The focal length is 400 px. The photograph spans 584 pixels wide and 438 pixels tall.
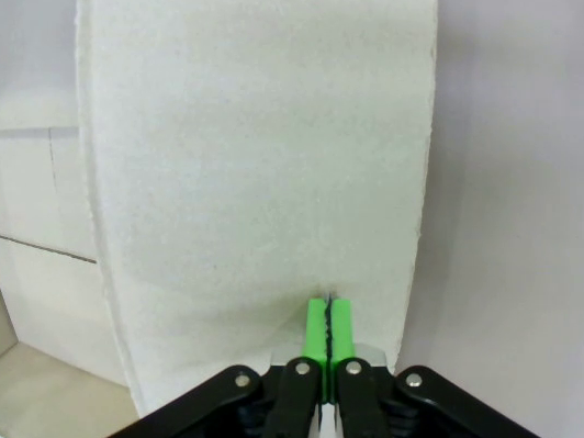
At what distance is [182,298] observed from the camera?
12.5 centimetres

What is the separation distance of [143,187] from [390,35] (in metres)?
0.085

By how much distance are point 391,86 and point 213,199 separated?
0.061m

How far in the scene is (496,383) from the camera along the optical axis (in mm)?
219

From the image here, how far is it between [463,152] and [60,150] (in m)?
0.249

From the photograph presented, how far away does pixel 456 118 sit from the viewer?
17.5 centimetres

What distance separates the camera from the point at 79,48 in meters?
0.098

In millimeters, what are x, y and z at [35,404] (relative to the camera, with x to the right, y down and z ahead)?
(-225, 162, 263)

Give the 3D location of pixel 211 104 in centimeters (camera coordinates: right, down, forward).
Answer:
(-2.3, -3.2, 10.5)

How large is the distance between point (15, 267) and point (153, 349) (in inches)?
9.77

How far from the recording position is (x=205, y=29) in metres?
0.098

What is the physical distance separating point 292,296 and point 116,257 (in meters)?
0.060

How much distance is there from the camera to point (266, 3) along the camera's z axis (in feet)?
0.316

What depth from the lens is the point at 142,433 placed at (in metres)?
0.076

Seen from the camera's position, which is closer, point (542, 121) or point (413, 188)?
point (413, 188)

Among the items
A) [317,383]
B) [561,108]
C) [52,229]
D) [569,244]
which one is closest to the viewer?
[317,383]

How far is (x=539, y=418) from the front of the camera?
22.1cm

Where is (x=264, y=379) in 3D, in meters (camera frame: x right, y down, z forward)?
(-0.008, 0.043, 0.100)

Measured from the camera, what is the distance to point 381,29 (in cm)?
10.0

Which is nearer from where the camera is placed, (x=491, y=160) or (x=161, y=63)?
(x=161, y=63)

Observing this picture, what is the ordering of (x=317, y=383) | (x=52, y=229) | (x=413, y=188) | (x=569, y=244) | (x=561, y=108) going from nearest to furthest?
(x=317, y=383) < (x=413, y=188) < (x=561, y=108) < (x=569, y=244) < (x=52, y=229)

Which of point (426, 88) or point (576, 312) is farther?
point (576, 312)
